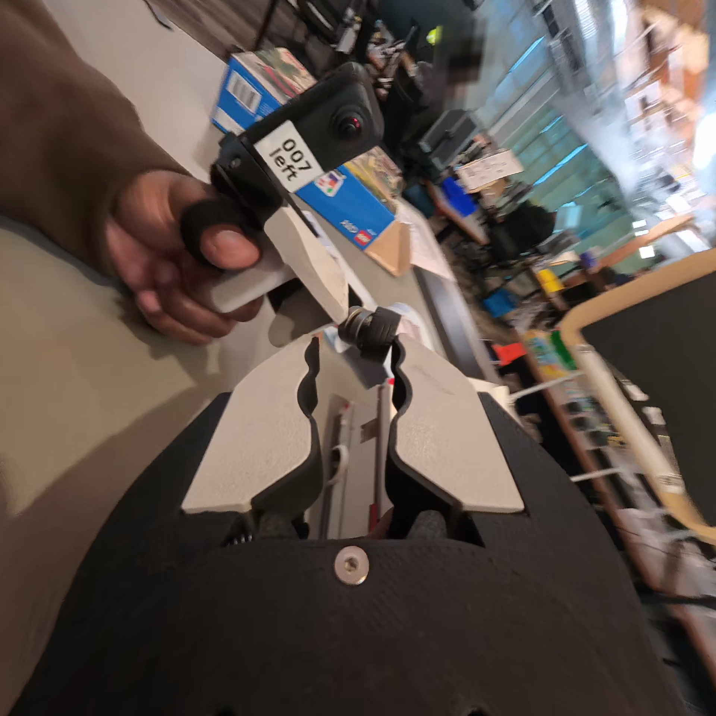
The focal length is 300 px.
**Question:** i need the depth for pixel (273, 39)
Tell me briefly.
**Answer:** 3.37 meters.

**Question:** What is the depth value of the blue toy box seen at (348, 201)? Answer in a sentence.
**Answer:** It's 0.43 meters away.

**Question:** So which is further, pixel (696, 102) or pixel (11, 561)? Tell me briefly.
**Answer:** Pixel (696, 102).

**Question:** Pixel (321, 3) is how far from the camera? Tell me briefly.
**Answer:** Roughly 3.25 meters from the viewpoint.

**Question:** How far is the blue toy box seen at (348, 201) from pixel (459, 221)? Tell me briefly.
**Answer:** Around 2.21 meters, point to point.

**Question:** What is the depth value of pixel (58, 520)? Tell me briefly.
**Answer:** Approximately 0.14 meters.

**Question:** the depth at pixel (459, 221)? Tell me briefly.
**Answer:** 2.32 meters or so.

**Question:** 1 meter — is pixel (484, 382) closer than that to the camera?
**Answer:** Yes.

